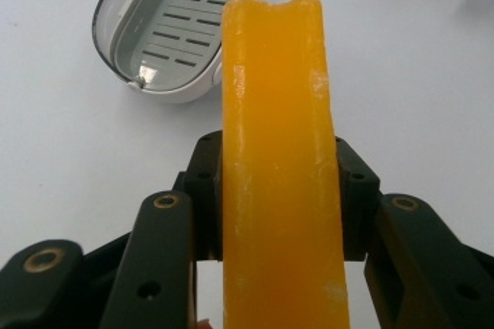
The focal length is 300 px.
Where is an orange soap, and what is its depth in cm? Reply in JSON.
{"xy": [284, 287], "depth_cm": 7.8}
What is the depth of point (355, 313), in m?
0.20
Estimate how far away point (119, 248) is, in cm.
7.3
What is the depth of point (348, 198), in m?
0.08
